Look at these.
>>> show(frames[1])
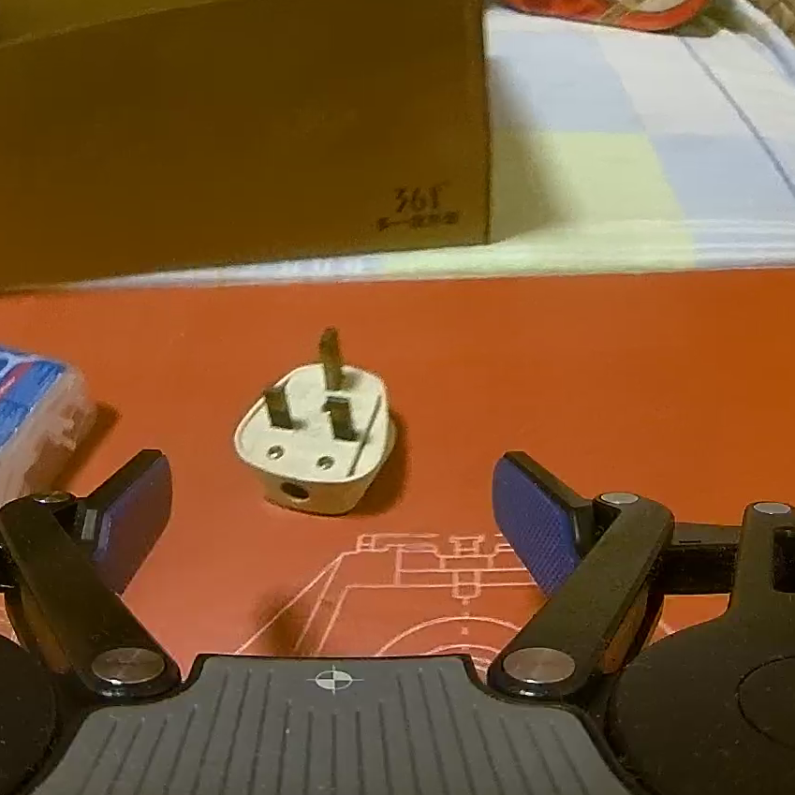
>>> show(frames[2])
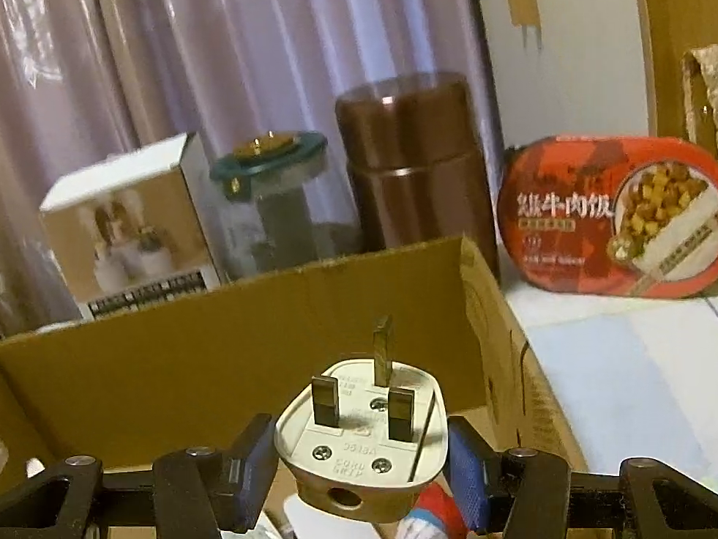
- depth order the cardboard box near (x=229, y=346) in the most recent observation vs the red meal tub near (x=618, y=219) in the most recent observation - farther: red meal tub
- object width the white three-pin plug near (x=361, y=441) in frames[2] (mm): 48
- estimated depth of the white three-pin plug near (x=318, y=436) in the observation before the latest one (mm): 221
